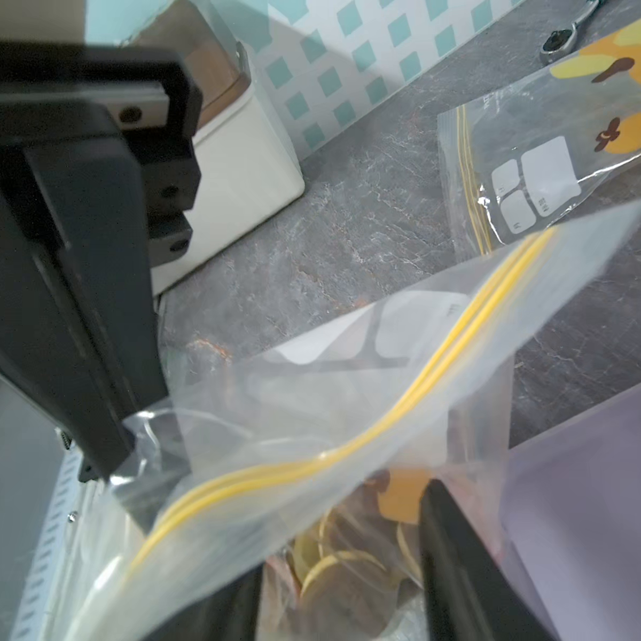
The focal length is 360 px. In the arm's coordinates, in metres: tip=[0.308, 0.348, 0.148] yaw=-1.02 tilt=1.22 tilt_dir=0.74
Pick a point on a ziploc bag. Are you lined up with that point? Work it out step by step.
Ziploc bag: at (533, 143)
Where the gripper would land if lowered straight down: (457, 578)
Gap right in the image: about 0.119 m
Gap up in the image: about 0.243 m
Image right, in the arm's axes = (cos(yaw), sin(yaw)) = (cos(-1.02), sin(-1.02)) = (0.523, -0.852)
Image up, in the arm's axes = (-sin(yaw), cos(yaw)) = (0.852, 0.523)
Move = gap right * image right + gap up * image up = 0.119 * (0.523, -0.852) + 0.243 * (0.852, 0.523) = (0.269, 0.026) m
Goal = tip + move = (0.308, 0.348) + (0.269, 0.026) = (0.577, 0.374) m
Distance to move = sqrt(0.269^2 + 0.026^2) = 0.270 m
Lined up (within 0.02 m)? 0.270 >= 0.02, so no
